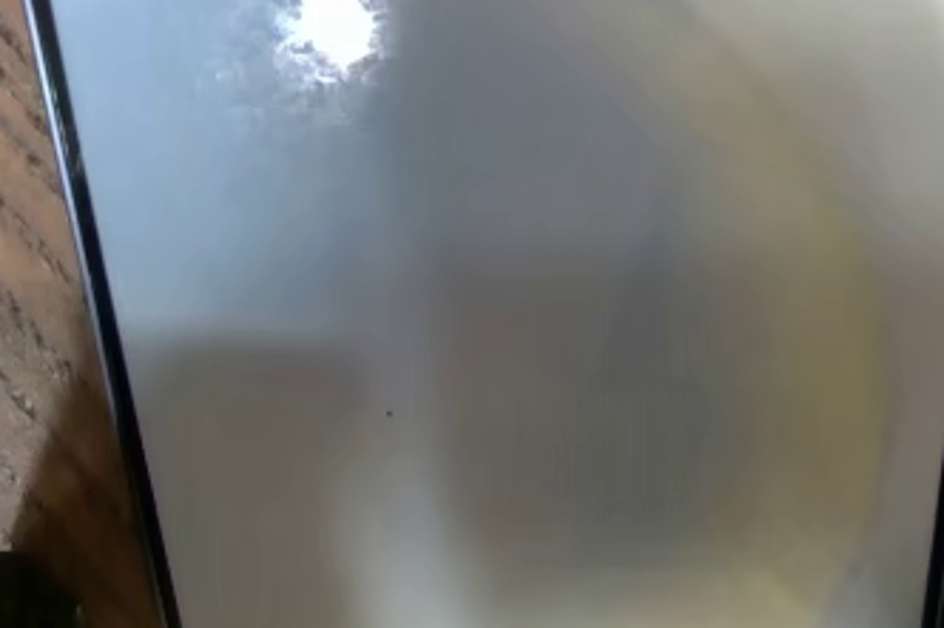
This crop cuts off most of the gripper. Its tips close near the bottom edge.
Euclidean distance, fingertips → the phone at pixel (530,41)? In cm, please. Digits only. 5.7
